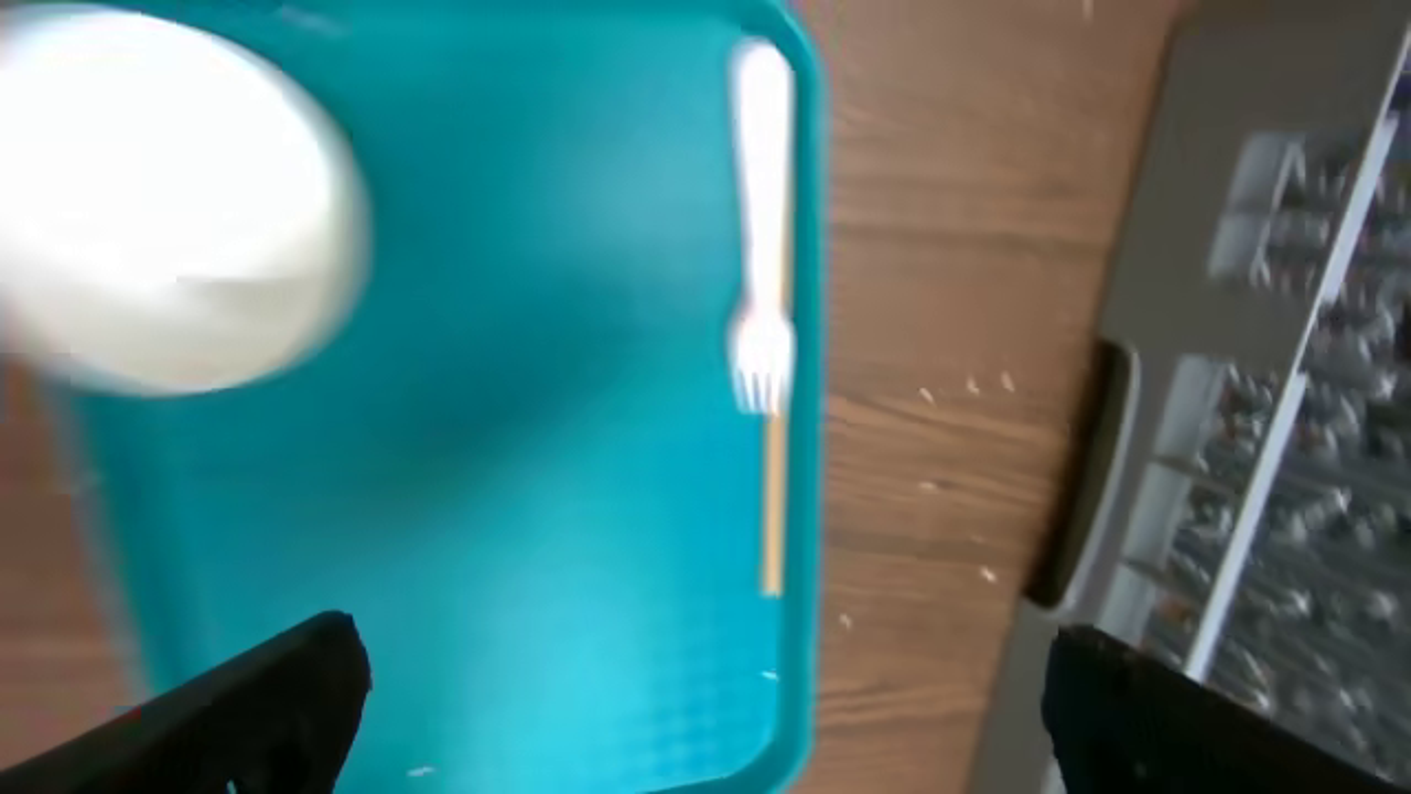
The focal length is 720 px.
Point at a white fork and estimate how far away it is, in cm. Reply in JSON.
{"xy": [761, 76], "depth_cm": 29.5}
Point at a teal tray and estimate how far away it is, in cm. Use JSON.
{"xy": [481, 484], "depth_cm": 32.4}
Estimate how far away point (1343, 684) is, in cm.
39.1
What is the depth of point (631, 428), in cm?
33.3
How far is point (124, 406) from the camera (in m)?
0.282
